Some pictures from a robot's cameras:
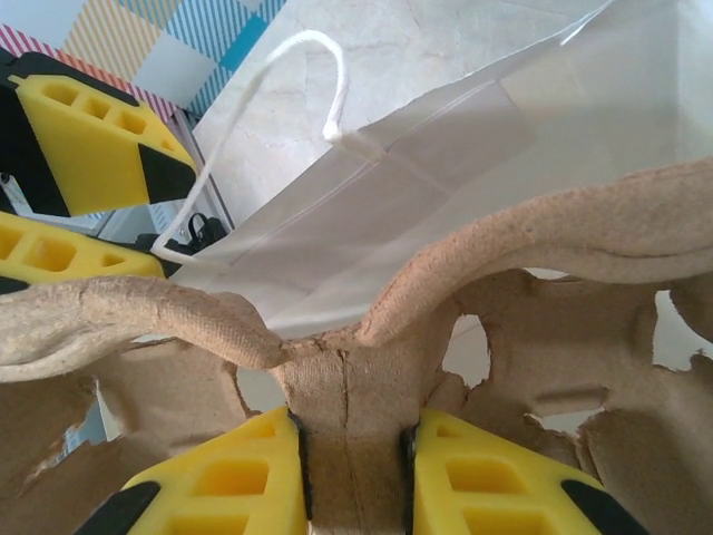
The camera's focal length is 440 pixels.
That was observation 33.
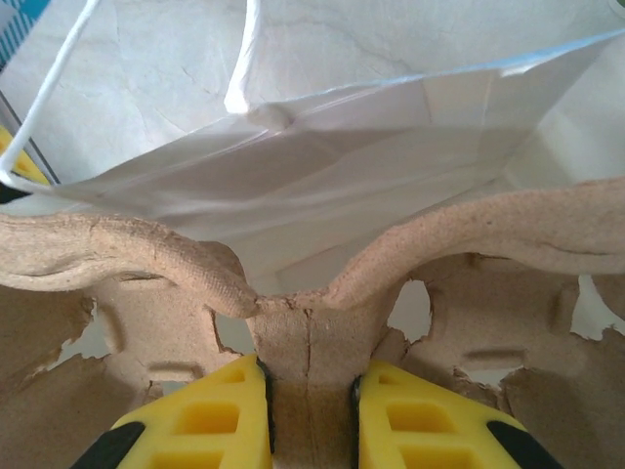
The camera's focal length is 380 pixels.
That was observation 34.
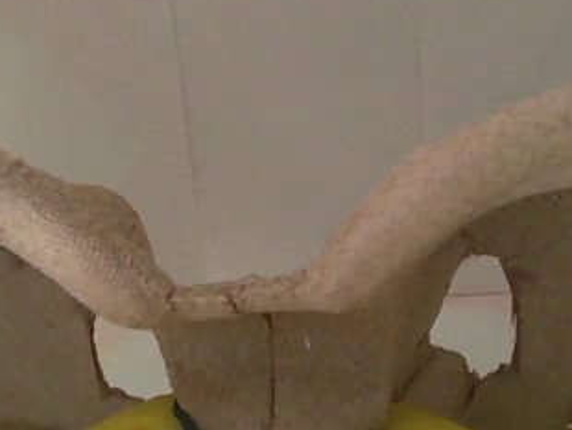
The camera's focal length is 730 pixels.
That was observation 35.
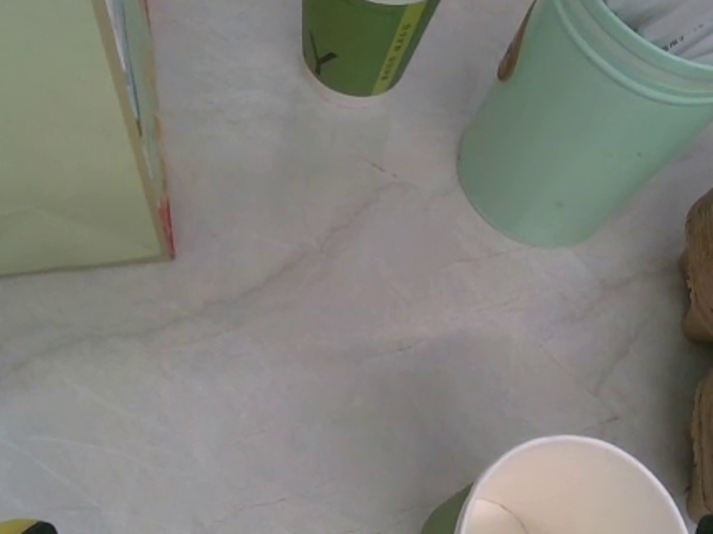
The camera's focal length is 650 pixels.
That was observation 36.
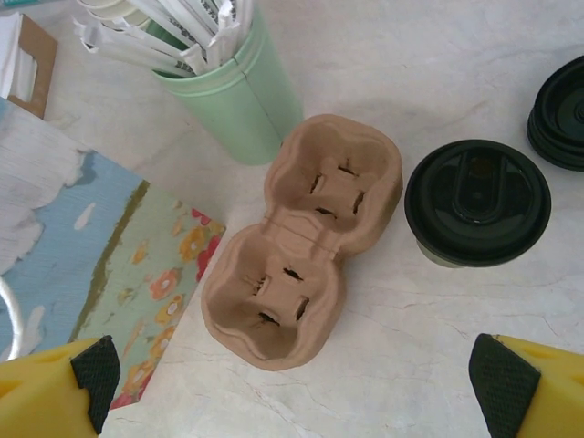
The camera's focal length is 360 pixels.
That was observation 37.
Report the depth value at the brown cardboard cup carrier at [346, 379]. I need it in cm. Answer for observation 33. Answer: 7.6cm
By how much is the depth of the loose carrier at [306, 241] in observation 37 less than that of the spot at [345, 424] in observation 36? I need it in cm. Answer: 4.4cm
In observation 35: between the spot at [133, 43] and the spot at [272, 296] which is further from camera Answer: The spot at [133, 43]
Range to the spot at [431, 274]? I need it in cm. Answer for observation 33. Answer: 6.6cm
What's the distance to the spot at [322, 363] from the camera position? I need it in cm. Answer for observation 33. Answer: 7.5cm
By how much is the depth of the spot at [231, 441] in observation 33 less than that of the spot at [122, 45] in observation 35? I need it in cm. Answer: 14.6cm
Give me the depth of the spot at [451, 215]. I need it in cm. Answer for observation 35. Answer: 6.8cm
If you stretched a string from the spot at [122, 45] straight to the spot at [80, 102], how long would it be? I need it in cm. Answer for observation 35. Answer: 2.4cm
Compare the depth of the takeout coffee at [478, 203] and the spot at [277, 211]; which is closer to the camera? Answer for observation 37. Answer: The takeout coffee at [478, 203]
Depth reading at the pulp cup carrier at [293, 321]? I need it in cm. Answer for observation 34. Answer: 7.7cm
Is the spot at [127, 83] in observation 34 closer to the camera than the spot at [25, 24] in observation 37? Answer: Yes
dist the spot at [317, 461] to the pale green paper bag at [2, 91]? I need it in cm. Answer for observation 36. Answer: 20.9cm
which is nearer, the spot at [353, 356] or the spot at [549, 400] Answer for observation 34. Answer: The spot at [353, 356]
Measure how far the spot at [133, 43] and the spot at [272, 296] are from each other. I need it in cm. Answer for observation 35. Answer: 16.6cm
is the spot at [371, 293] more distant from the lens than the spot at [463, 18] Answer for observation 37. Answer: No
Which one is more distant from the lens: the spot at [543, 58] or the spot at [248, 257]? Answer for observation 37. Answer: The spot at [543, 58]
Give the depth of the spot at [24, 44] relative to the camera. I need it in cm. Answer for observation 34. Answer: 50.5cm
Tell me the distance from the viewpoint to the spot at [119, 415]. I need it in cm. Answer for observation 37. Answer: 38.3cm
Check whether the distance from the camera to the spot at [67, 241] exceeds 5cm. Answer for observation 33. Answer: Yes
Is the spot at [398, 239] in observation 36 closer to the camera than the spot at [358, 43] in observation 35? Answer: No
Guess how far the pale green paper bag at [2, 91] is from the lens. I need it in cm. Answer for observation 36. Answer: 21.6cm
